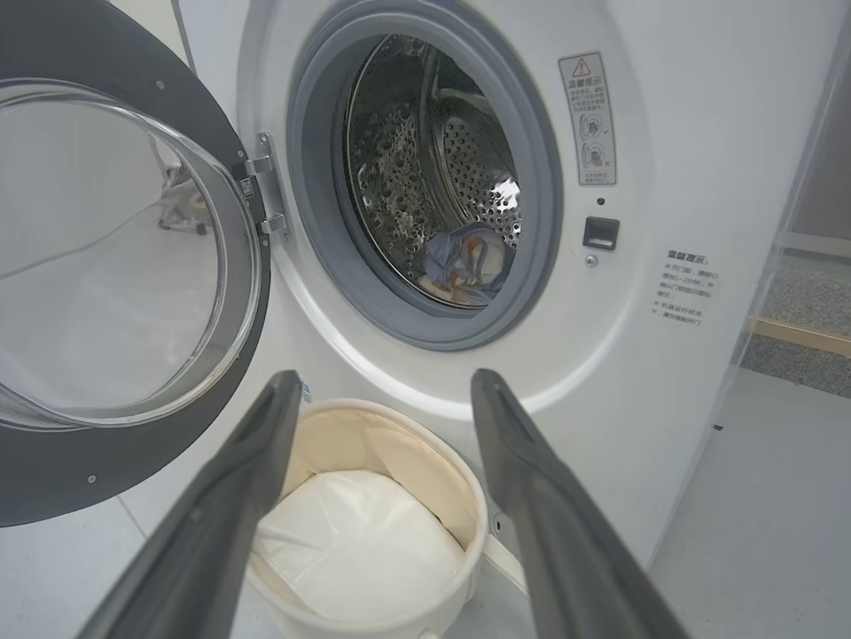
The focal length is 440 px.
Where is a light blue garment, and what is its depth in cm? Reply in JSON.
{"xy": [457, 258], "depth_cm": 58.9}
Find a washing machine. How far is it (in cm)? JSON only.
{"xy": [489, 192], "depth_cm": 66.1}
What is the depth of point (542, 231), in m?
0.33
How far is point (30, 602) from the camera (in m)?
0.58
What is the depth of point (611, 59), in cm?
25.1
